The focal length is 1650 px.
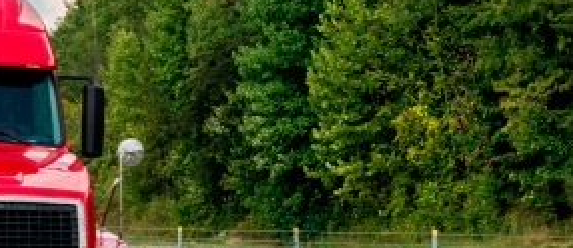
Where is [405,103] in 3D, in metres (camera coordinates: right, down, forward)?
(4.07, -0.72, 56.79)

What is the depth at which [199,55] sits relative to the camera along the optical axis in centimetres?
6839

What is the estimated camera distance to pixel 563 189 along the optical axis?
51.6m

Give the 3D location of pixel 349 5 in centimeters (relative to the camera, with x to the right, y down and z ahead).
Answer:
(216, -410, 5698)

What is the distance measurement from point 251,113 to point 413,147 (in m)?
9.94

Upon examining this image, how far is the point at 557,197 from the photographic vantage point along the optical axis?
170 ft

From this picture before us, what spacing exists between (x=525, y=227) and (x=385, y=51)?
8.75m

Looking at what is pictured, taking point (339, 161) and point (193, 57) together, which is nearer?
point (339, 161)

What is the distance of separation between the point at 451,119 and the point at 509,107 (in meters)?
3.13

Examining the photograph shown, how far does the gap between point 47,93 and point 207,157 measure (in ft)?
176

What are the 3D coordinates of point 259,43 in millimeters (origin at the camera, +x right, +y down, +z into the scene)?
(-1026, -3071, 62489)

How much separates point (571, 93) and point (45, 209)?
4149 centimetres

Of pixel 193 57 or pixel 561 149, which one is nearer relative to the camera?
pixel 561 149

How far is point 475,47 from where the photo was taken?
55335mm

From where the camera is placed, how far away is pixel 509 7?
2049 inches

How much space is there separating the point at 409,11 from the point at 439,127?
161 inches

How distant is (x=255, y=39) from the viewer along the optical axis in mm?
64329

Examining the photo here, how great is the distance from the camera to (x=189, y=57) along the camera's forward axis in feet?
243

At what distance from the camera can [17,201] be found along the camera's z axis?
1297cm

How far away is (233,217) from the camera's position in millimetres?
67998

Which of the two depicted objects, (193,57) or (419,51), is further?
(193,57)
